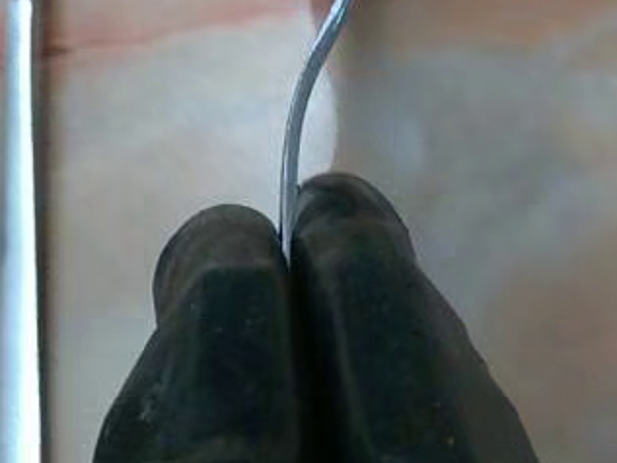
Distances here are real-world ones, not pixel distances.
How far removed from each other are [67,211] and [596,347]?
0.271ft

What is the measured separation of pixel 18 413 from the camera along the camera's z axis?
0.360 feet

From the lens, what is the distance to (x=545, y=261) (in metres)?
0.118

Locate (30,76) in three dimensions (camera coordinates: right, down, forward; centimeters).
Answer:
(-4.7, -2.6, 13.1)

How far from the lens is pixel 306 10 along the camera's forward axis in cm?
13.6

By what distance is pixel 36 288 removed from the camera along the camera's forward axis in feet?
0.382

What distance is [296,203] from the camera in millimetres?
119

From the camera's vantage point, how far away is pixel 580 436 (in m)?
0.109

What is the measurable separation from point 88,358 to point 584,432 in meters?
0.071

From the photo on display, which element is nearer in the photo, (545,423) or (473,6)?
(545,423)

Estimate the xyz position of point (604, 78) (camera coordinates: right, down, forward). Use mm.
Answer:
(48, -24, 130)

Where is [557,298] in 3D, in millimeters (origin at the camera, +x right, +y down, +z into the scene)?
(36, 10, 116)

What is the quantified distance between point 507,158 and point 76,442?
7.8 cm

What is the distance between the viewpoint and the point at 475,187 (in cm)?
12.3

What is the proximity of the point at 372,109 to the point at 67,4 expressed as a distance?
57 mm

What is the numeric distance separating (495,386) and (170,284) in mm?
42

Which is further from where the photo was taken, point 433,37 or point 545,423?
point 433,37

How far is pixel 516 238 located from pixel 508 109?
2.2 cm

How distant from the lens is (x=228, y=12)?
13.6 cm

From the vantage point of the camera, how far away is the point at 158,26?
0.135m
